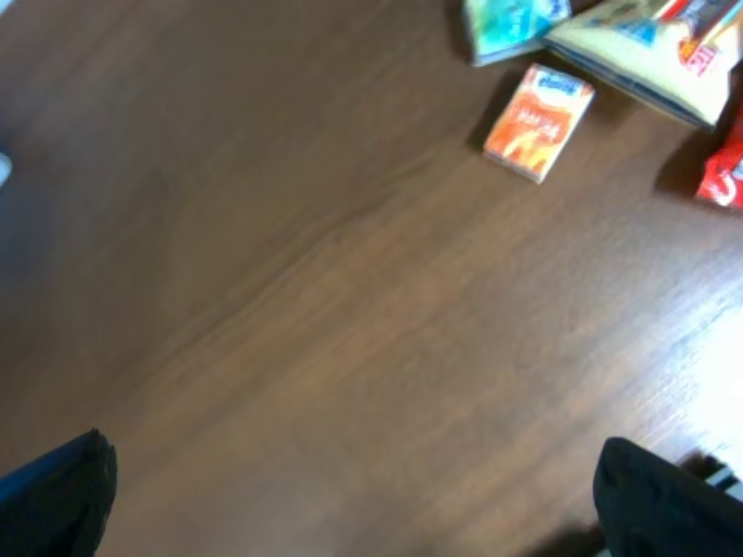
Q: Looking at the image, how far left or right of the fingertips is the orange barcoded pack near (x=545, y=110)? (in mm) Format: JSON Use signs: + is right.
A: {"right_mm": 146}
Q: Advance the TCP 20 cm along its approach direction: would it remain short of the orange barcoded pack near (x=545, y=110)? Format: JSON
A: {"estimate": true}
